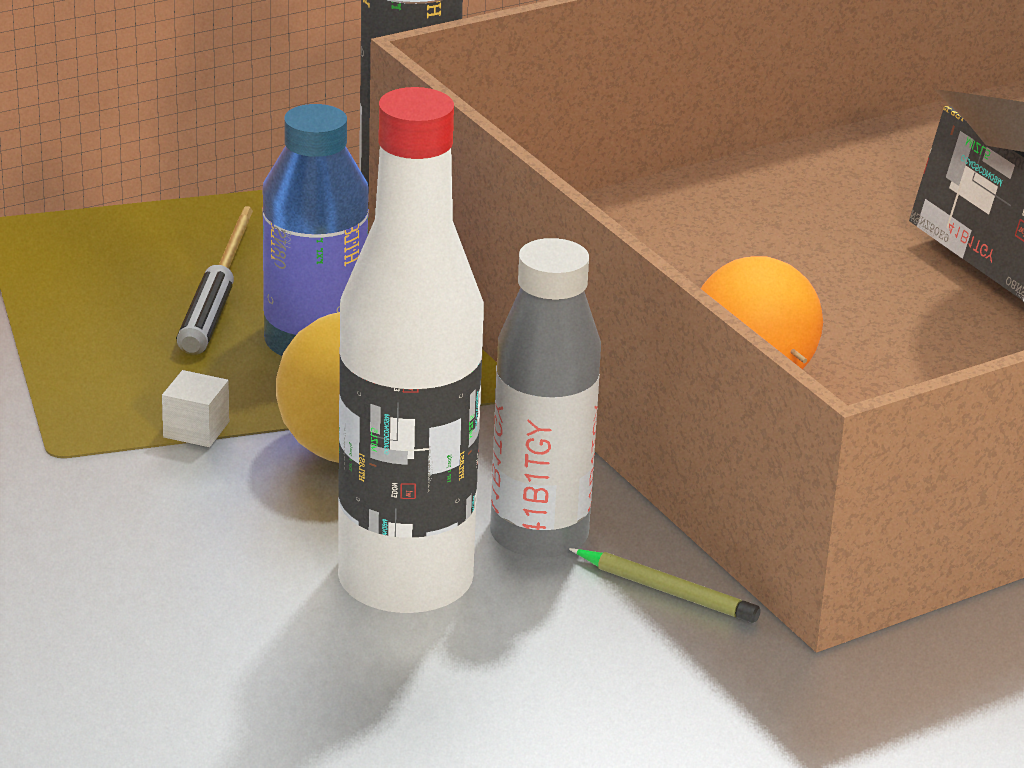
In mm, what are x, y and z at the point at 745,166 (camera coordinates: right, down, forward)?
(131, -122, 1588)

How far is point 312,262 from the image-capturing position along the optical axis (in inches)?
53.91

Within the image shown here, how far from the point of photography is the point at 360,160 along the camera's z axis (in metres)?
1.525

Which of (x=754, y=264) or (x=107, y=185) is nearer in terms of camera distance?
(x=754, y=264)

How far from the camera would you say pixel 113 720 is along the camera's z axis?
3.809 feet

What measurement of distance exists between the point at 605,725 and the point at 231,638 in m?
0.167

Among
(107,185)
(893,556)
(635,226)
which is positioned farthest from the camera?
(107,185)

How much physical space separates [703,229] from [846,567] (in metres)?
0.365

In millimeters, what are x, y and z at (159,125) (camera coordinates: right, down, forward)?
(-230, -169, 1853)

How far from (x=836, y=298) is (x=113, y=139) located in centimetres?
57.8

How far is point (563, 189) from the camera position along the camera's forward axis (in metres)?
1.309

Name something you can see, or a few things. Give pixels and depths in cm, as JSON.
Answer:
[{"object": "screwdriver", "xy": [211, 295], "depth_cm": 141.9}]

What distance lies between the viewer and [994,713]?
46.74 inches

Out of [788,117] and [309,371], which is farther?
[788,117]

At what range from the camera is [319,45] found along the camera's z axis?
1.887 meters

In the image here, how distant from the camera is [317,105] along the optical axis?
1368 mm

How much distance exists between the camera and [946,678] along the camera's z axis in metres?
1.206

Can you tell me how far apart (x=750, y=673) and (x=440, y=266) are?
0.221m
